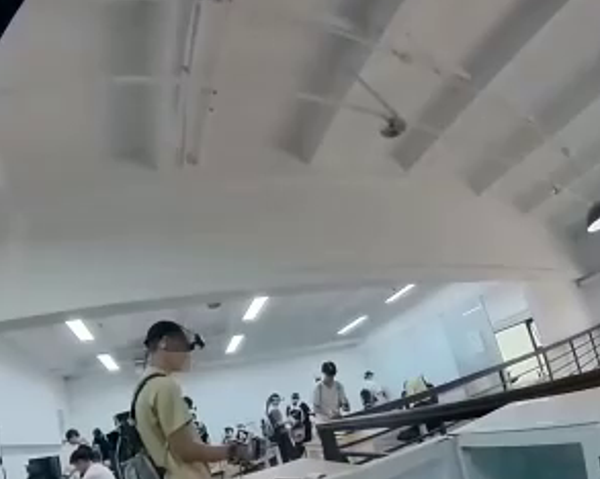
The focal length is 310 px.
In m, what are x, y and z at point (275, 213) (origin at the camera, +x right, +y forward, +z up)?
(-0.225, 2.952, 0.240)

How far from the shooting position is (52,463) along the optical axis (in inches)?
100.50

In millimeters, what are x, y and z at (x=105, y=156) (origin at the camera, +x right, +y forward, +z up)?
(-1729, 2651, 840)

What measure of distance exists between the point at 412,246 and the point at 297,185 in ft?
4.67

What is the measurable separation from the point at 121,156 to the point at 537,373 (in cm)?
586.2

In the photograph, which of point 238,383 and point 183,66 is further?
point 238,383

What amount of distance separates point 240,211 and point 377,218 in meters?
1.51

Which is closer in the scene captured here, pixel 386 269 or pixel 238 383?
pixel 386 269

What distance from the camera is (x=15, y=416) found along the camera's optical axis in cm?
292.5

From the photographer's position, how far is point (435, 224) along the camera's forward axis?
3.83m

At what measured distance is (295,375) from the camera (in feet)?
16.21

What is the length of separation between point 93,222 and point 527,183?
571.5 centimetres

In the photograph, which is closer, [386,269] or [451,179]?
[386,269]

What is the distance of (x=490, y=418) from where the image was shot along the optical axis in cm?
57.3

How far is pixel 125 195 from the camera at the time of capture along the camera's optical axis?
2.54 meters

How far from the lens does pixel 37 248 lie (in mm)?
2033

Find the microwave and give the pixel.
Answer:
[578, 475]

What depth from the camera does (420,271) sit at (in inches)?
128.55
